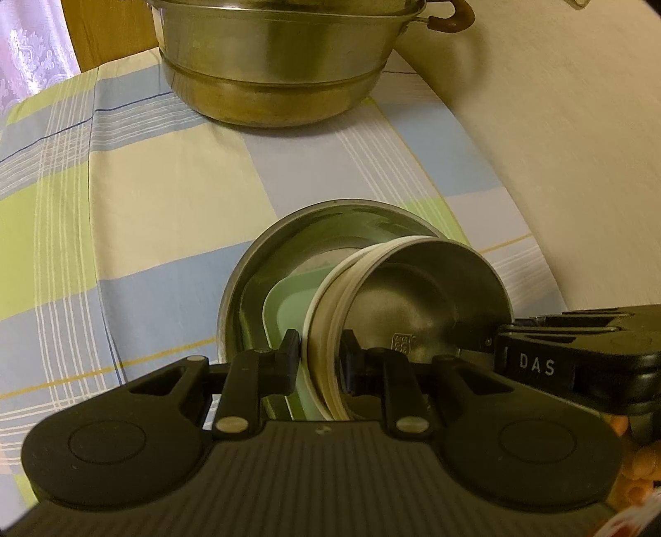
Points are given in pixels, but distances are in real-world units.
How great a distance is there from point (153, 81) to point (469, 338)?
0.433 m

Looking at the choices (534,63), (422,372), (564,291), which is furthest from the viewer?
(564,291)

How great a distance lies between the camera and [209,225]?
0.824ft

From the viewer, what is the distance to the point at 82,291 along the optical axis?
20.5 cm

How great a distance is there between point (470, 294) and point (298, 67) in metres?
0.215

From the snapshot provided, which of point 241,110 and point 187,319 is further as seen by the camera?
point 241,110

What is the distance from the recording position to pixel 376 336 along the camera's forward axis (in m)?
0.186

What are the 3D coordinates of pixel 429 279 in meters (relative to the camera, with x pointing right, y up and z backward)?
(0.066, -0.011, -0.185)

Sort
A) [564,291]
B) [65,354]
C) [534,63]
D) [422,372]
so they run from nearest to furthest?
[422,372] → [65,354] → [534,63] → [564,291]

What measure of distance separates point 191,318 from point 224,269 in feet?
0.156

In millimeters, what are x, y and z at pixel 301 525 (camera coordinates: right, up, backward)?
(-3, -41, -35)

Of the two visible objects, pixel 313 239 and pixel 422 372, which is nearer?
pixel 422 372

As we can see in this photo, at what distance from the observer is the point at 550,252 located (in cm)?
32.1

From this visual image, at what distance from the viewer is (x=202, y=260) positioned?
23.9 centimetres

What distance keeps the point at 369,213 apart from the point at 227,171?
138 mm

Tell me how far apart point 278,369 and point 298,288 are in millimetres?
140

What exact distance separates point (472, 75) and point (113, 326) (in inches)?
19.94

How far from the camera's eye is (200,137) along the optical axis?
283mm

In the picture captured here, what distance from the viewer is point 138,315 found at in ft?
0.694

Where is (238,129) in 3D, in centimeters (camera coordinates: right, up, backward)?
(-8.8, 13.9, -29.5)

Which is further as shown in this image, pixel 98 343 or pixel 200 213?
pixel 200 213

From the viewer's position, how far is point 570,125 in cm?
23.7

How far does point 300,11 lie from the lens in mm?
164
